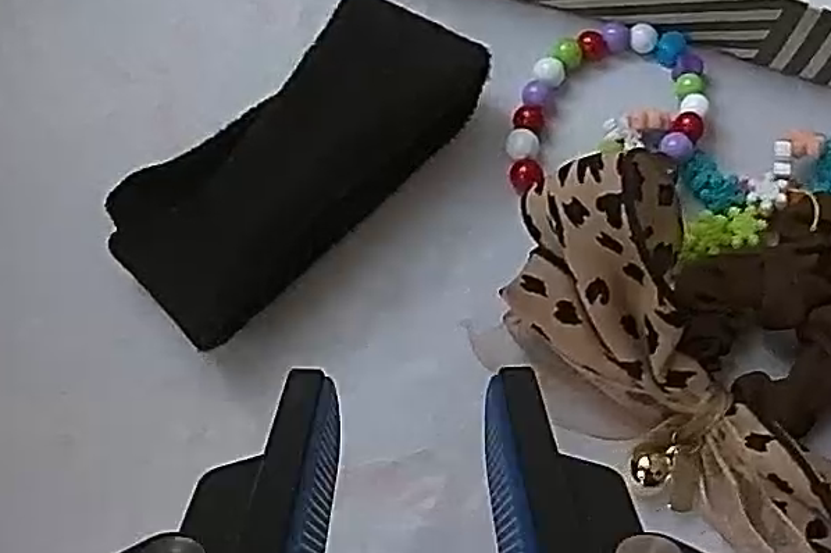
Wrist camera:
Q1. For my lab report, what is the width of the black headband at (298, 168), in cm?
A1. Somewhere near 4.2 cm.

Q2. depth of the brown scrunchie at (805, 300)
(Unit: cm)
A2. The brown scrunchie at (805, 300) sits about 20.7 cm away.

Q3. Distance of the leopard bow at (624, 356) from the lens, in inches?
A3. 7.8 in, roughly.

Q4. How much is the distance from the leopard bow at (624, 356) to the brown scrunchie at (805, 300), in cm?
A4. About 5.4 cm, straight-line.

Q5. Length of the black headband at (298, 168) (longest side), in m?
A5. It's 0.106 m long.

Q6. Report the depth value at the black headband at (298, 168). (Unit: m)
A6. Approximately 0.214 m.

